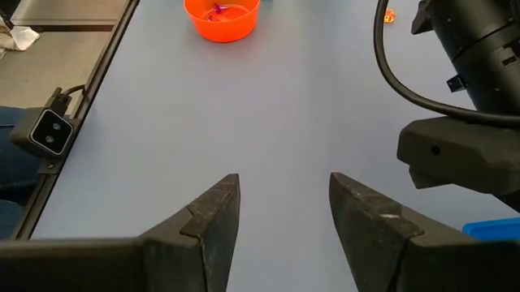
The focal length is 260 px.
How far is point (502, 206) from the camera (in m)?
0.272
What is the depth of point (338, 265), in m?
0.253
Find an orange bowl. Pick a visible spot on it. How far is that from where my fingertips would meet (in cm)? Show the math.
Where the fingertips would meet: pixel (282, 189), depth ≈ 10.9 cm
Orange bowl: pixel (223, 28), depth ≈ 38.7 cm
Forward = object depth − fingertip depth = 38.7 − 10.9 = 27.8 cm
Right of the fingertips ≈ -6.1 cm
Down from the fingertips ≈ -19.0 cm
Distance = √(forward² + right² + down²) = √(27.8² + (-6.1)² + (-19.0)²) = 34.2 cm
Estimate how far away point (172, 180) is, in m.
0.306
